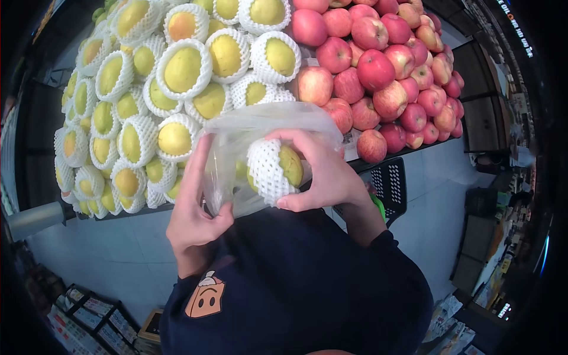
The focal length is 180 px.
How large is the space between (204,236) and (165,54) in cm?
27.0

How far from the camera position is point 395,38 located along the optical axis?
266 mm

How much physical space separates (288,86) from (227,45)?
0.18 m

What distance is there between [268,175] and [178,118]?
7.63 inches

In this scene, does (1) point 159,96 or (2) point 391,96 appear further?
(2) point 391,96

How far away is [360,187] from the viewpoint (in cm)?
24.2

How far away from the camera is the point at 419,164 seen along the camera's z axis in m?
1.66

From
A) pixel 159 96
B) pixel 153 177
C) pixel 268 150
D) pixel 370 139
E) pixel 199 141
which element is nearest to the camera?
pixel 199 141

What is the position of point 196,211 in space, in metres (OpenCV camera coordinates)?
(-0.095, 0.050, 0.191)

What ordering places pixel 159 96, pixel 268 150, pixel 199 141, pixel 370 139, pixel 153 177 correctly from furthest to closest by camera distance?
pixel 370 139 → pixel 153 177 → pixel 159 96 → pixel 268 150 → pixel 199 141

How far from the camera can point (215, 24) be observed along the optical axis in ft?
0.85

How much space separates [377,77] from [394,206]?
109.1 centimetres

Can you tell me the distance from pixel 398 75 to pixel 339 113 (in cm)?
18.4

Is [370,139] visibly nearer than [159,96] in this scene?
No

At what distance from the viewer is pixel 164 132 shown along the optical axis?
27.0 centimetres

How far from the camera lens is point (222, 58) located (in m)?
0.24

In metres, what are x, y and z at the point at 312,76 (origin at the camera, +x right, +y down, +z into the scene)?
(0.065, -0.175, 0.321)

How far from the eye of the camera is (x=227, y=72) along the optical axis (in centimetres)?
26.7

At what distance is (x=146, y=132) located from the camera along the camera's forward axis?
0.814ft

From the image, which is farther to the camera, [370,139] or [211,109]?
[370,139]

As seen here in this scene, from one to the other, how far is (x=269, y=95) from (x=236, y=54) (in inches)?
3.98

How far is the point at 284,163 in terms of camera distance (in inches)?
8.52

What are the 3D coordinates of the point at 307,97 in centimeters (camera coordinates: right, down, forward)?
(5.7, -13.8, 34.4)
